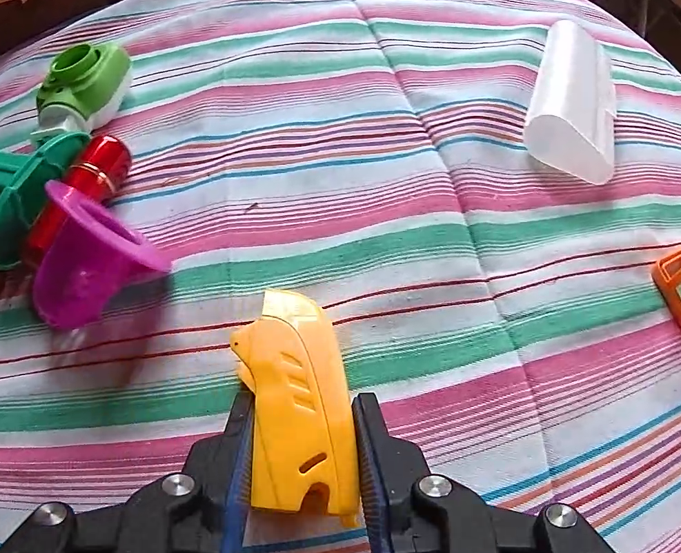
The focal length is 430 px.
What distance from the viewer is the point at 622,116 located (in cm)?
22.7

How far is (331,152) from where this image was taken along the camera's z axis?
0.191 metres

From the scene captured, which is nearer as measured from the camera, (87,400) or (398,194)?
(87,400)

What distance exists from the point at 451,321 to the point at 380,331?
2.7 centimetres

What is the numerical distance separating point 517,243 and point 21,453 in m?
0.215

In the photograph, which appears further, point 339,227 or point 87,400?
point 339,227

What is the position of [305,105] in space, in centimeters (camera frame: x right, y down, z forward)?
(-1.7, -9.0, 20.9)

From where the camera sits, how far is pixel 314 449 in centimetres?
10.4

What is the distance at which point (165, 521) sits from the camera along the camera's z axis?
63mm

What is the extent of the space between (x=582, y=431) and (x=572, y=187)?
12.2 cm

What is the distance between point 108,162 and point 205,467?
14.5 cm

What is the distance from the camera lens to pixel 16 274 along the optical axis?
153 millimetres

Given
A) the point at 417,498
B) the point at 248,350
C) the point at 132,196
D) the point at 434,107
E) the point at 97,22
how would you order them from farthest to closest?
the point at 97,22, the point at 434,107, the point at 132,196, the point at 248,350, the point at 417,498

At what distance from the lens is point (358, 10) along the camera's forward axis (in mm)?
268

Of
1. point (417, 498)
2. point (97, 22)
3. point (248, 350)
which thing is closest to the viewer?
point (417, 498)

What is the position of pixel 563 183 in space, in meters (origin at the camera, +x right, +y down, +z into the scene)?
(0.114, -0.047, 0.191)

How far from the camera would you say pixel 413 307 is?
151mm

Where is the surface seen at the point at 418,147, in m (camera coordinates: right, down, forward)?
(0.038, -0.061, 0.195)

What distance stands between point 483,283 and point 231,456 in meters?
0.113

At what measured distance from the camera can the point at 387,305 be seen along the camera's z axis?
151 millimetres

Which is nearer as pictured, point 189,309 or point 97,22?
point 189,309

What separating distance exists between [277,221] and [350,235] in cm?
3.0

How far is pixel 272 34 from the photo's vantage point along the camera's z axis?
24.6cm
